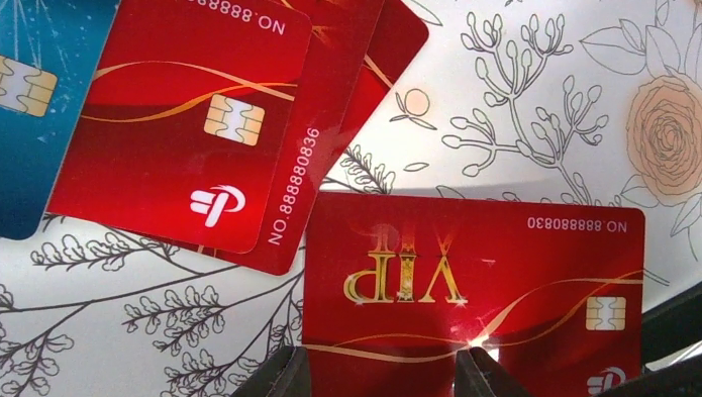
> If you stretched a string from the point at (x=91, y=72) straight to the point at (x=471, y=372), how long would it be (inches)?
3.6in
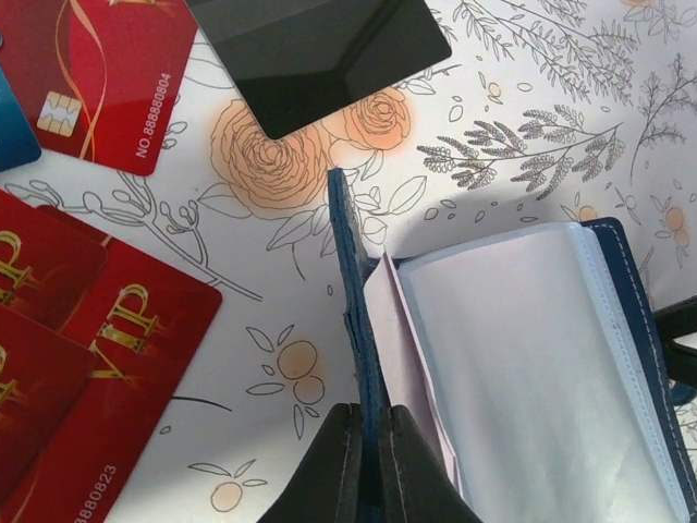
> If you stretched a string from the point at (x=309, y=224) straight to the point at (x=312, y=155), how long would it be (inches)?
0.9in
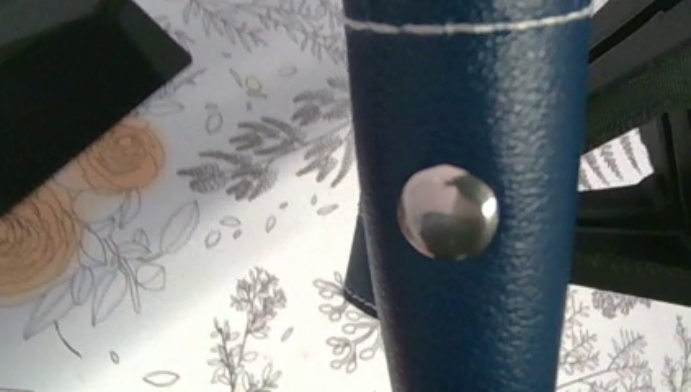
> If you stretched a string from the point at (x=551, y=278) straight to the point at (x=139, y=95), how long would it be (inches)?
8.6in
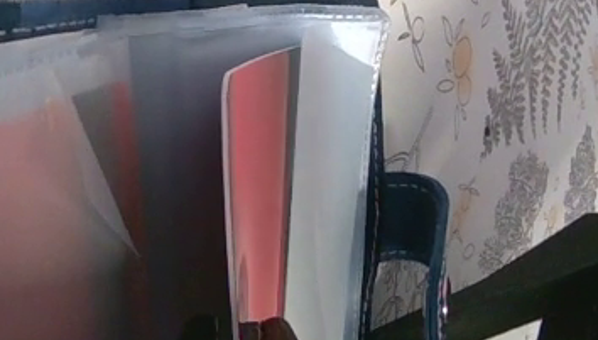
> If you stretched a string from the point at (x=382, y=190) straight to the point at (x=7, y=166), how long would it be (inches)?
3.8in
